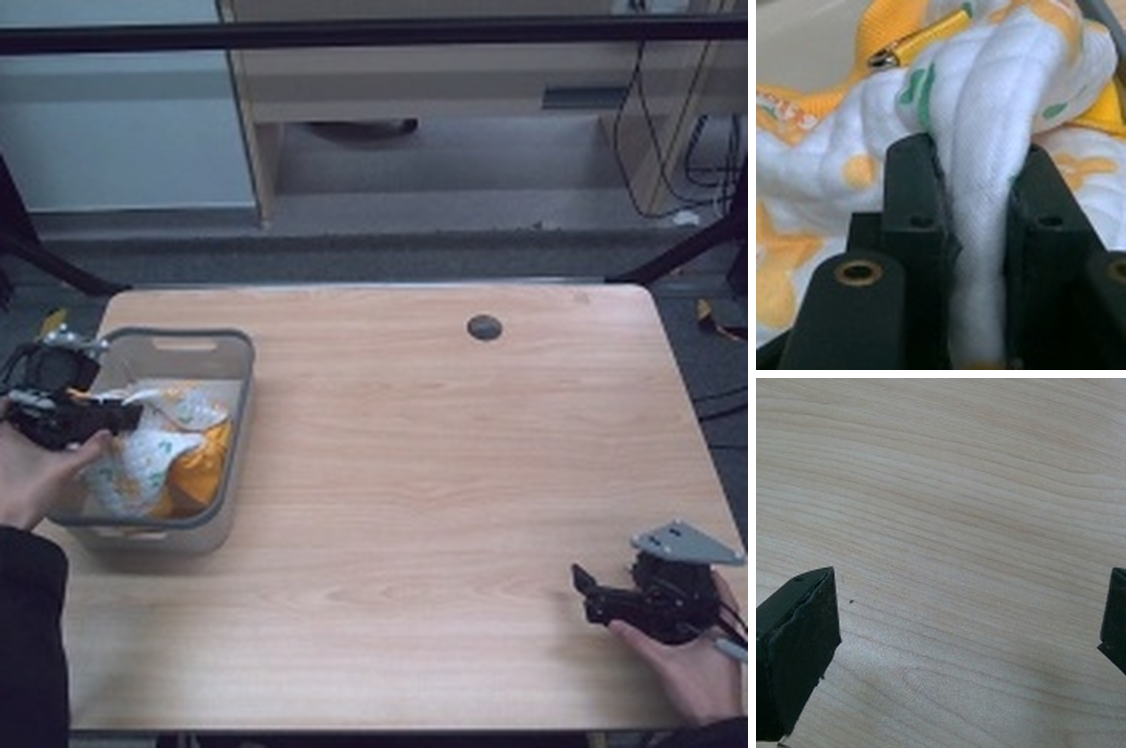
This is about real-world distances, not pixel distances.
Measured point to point, the spot at (850, 22) and the spot at (858, 318) are 24.9 cm apart.
Taking depth into account, the spot at (1103, 14) and the spot at (1039, 214) are 13.9 cm apart.
Of the spot at (759, 30) and the spot at (1103, 14), the one nearer the lens is the spot at (1103, 14).
The spot at (783, 51) appears at a camera distance of 28.5 cm.
The spot at (866, 355) lies at a distance from the spot at (759, 30) of about 26.1 cm.
Of the spot at (858, 318) and the spot at (850, 22), the more remote from the camera is the spot at (850, 22).
The spot at (866, 355) is at a depth of 6.0 cm.
The spot at (1039, 214) lies at roughly 8.2 cm from the camera.
